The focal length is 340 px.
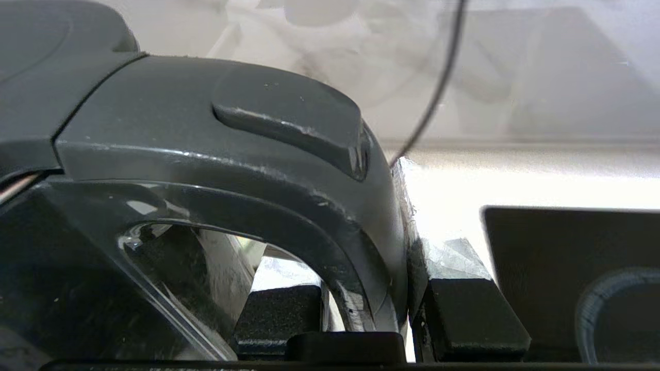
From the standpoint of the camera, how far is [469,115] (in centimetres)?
38.3

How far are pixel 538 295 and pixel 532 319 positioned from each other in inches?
1.13

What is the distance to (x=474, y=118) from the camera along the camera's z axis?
385 mm

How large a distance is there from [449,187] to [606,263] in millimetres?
186

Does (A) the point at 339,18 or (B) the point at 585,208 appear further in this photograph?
(B) the point at 585,208

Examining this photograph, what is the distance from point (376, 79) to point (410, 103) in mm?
50

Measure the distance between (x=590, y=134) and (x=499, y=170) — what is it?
4.22 inches

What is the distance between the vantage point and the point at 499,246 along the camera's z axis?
1.286ft

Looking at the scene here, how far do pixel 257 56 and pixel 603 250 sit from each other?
437mm

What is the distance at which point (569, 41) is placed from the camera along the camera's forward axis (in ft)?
1.035

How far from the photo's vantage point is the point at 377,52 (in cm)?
33.8

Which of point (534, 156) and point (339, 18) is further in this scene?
point (534, 156)

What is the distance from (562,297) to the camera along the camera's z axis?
34.5 centimetres

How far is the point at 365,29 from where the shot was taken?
0.320 m

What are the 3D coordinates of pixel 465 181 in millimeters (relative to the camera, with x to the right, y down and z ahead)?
(185, -13, 456)

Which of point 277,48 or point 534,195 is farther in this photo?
point 534,195

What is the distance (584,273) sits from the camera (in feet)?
1.179

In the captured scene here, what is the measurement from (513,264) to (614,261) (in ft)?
0.352

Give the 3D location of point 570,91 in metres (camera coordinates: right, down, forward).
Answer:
(0.255, -0.105, 0.354)

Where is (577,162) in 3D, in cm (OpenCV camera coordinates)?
(31.5, -3.7, 42.4)

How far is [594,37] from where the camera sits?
1.023ft
